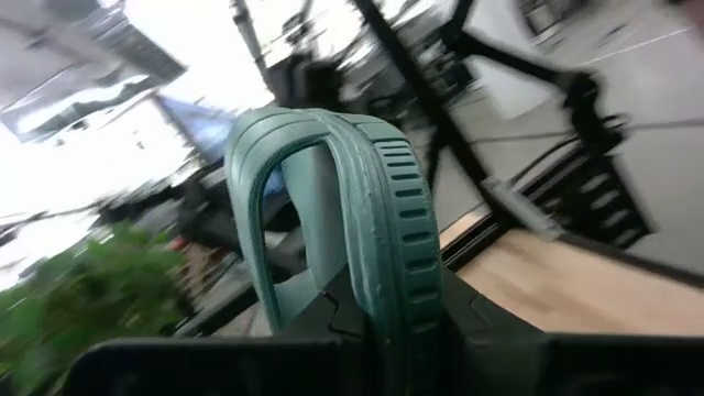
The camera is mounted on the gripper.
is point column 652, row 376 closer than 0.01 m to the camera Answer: no
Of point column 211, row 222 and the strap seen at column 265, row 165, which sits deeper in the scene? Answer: point column 211, row 222
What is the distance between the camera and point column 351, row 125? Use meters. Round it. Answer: 0.09 m
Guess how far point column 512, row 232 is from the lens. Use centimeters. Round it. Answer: 66 cm
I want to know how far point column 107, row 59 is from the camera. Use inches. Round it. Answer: 118 in
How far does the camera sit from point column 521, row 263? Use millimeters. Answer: 562 mm
